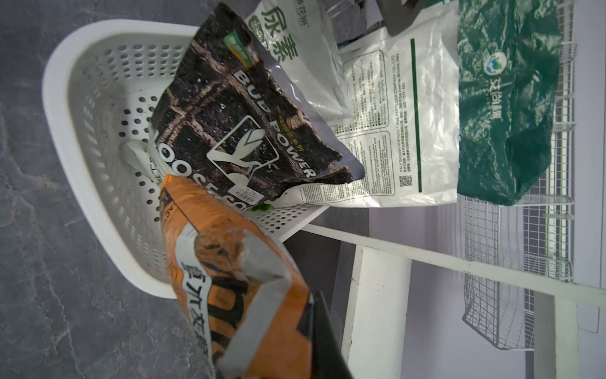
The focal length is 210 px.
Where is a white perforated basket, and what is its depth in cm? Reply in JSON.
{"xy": [110, 70], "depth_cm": 20.1}
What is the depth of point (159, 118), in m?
0.195
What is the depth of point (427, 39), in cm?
20.5
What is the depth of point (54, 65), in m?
0.141
